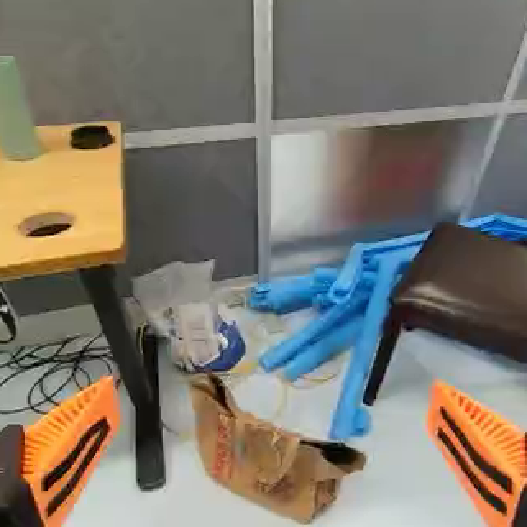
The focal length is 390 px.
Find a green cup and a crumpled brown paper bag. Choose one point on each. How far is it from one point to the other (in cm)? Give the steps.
Green cup: pixel (4, 105), depth ≈ 70.2 cm
Crumpled brown paper bag: pixel (268, 449), depth ≈ 81.5 cm
Difference in the image plane ≈ 81.6 cm
Depth difference = 81.5 - 70.2 = 11.3 cm
Straight-line distance = sqrt(difference in the image plane^2 + depth difference^2) = sqrt(81.6^2 + 11.3^2) = 82.4 cm
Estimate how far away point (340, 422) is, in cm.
106.7
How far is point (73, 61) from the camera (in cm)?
89.4
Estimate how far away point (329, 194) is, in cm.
132.1
